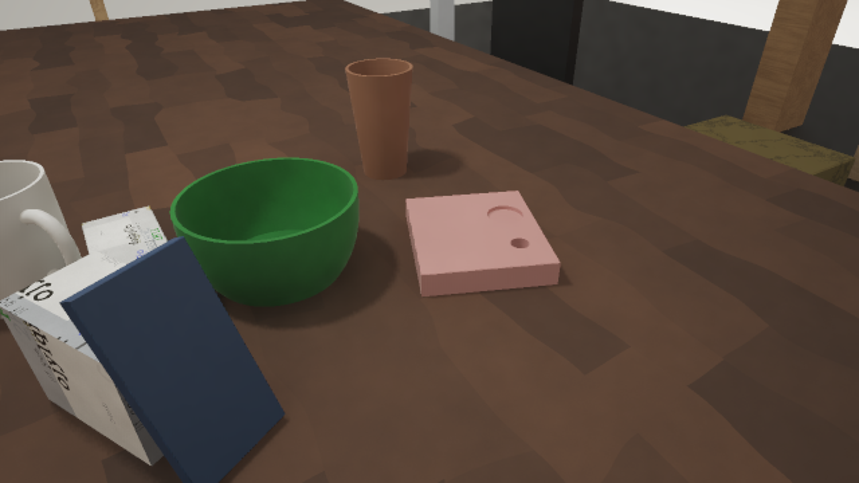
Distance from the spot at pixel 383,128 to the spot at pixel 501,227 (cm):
16.9cm
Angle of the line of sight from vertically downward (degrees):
57°
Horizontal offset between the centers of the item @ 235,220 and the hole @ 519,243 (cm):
19.2cm
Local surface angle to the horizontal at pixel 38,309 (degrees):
0°
